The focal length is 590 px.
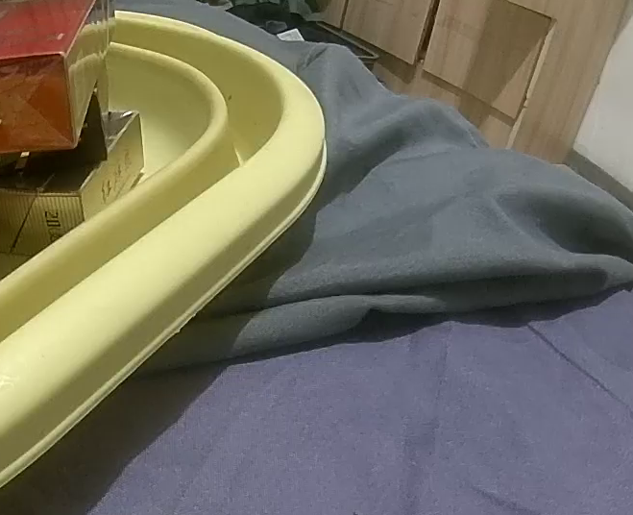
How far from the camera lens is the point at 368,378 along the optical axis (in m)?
0.17

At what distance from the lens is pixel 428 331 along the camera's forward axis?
192 mm

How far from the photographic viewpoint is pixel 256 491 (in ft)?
0.42

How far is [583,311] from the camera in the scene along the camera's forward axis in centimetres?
23.2

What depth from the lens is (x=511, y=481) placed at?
0.15 metres

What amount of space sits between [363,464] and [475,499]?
3.3cm

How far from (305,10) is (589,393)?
1.83m

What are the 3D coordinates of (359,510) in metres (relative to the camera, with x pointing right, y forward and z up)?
(0.012, 0.133, -0.059)

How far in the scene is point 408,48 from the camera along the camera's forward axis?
1784 millimetres

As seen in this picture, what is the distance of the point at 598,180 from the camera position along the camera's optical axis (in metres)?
1.85

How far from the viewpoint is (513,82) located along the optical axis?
5.183 ft

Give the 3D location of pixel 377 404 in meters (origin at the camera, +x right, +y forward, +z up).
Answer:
(0.017, 0.160, -0.039)

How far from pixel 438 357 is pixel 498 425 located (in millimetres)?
28

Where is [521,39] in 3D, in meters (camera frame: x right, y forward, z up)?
(0.579, 1.520, 0.622)

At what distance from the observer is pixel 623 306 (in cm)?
24.8
